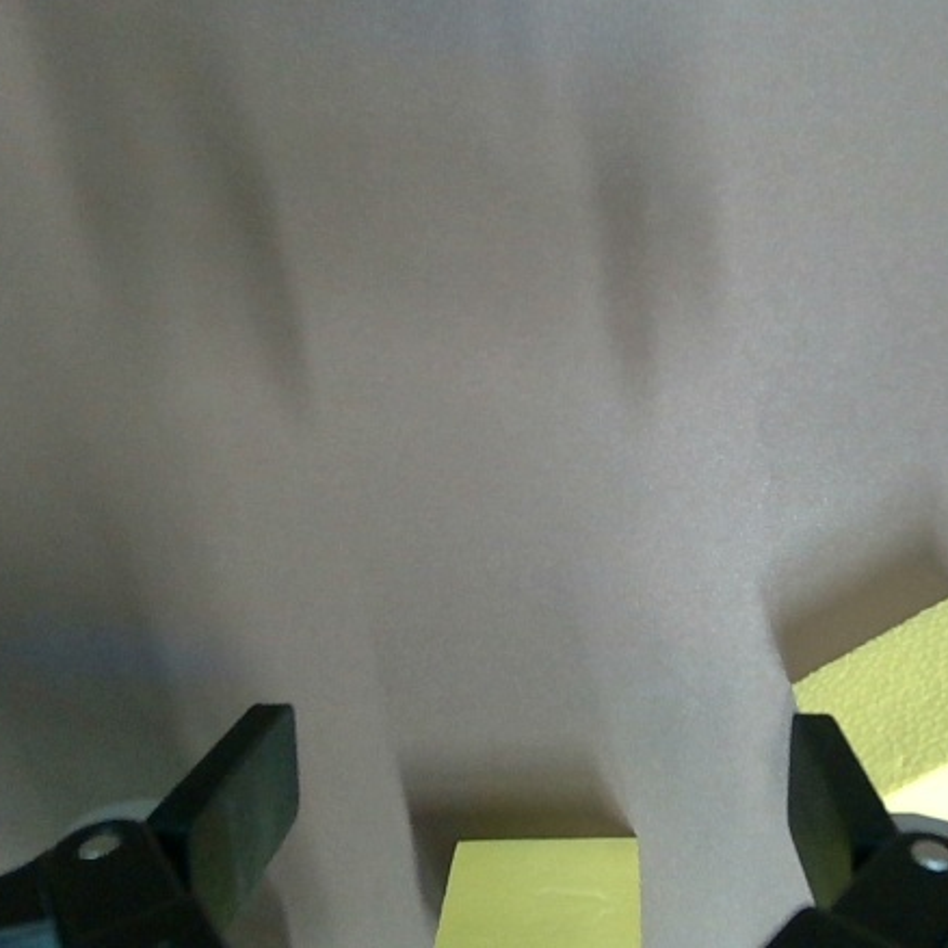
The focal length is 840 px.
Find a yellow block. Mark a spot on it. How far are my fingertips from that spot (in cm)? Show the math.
Where the fingertips would meet: at (544, 755), depth ≈ 16.4 cm
Yellow block: at (540, 897), depth ≈ 26.9 cm
Ahead = object depth − fingertip depth = 26.9 − 16.4 = 10.5 cm
Right of the fingertips ≈ -0.8 cm
Down from the fingertips ≈ 8.6 cm
Total distance = √(ahead² + right² + down²) = √(10.5² + (-0.8)² + 8.6²) = 13.6 cm
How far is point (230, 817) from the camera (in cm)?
12.4
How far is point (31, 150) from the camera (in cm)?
21.5
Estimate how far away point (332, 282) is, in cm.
22.6
